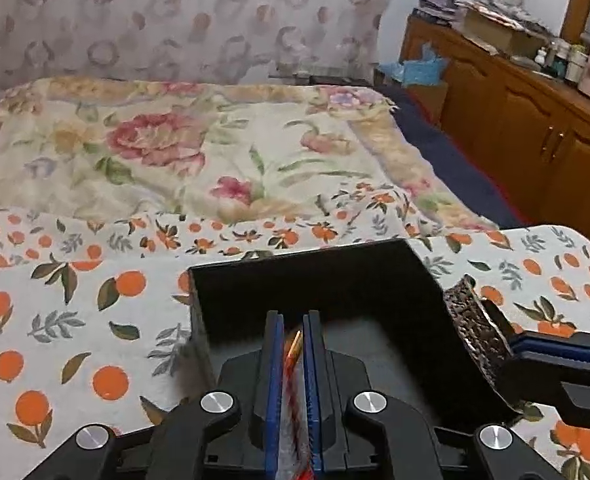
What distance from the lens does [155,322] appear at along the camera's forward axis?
0.765 ft

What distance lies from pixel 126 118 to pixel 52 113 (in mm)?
220

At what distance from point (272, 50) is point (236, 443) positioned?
6.855 ft

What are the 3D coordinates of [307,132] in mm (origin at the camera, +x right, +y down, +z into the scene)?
(34, -297, 1097)

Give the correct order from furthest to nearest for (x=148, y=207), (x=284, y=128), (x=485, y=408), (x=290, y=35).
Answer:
1. (x=290, y=35)
2. (x=284, y=128)
3. (x=148, y=207)
4. (x=485, y=408)

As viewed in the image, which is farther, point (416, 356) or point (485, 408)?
point (416, 356)

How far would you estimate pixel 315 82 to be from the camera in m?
1.958

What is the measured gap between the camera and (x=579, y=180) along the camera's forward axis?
1180 millimetres

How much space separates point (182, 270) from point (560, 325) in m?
0.305

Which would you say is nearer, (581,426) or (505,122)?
(581,426)

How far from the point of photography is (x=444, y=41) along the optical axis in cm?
176.1

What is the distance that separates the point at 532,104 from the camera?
1339 millimetres

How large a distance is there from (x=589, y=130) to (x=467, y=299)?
1.451 meters

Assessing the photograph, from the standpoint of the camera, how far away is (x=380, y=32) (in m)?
2.018

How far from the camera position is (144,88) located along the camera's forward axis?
45.72 inches

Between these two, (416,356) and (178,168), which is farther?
(178,168)

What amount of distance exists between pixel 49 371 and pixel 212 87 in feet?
3.895

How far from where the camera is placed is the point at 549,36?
1.422 metres

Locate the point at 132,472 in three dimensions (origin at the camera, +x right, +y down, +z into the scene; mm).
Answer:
(-32, 46, 65)

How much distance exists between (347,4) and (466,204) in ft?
4.664

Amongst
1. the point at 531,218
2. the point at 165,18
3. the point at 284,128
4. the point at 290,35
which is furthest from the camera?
the point at 290,35

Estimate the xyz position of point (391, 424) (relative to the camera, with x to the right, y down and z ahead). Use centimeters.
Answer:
(1.9, 3.6, 7.2)

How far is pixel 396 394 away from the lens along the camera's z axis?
22.0cm
